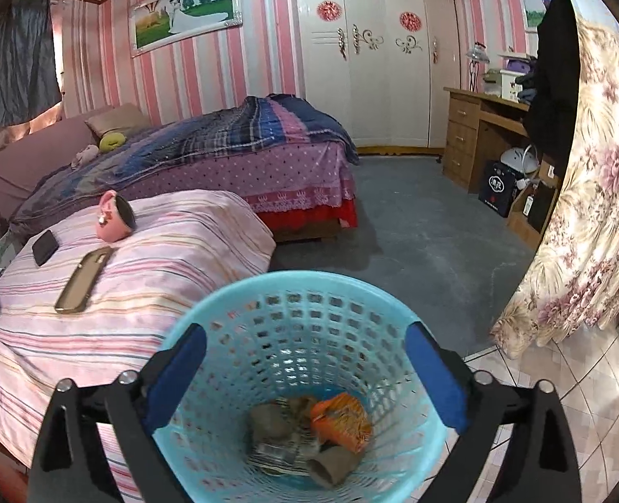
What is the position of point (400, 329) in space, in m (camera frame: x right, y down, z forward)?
(0.086, 0.074, 0.227)

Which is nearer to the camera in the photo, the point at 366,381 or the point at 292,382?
the point at 366,381

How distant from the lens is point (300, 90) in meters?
2.405

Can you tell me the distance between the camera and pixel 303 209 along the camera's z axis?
100.3cm

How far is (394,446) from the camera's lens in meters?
0.194

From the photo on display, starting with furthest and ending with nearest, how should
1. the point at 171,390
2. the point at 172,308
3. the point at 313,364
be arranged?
1. the point at 313,364
2. the point at 172,308
3. the point at 171,390

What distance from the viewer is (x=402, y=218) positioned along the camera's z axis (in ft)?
4.380

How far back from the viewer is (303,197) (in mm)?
972

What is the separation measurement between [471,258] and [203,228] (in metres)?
1.123

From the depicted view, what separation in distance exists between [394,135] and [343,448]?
8.164 feet

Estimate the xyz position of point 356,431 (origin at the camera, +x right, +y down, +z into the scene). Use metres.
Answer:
(0.064, 0.239, 0.278)

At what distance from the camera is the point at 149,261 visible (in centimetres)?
31.5

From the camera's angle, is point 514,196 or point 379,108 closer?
point 514,196

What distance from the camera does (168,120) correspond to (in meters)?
2.366

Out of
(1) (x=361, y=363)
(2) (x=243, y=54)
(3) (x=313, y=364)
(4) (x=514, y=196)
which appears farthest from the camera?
(2) (x=243, y=54)

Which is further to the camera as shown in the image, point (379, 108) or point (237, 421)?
point (379, 108)

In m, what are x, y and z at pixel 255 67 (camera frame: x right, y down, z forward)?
(-0.565, -1.952, 2.185)

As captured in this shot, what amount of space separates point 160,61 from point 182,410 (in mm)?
3236

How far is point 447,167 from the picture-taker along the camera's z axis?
1.792 m

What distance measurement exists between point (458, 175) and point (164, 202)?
1925 mm

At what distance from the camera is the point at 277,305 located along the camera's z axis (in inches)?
11.40

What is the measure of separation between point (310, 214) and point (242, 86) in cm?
218.7

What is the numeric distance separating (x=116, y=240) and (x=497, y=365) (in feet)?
3.418
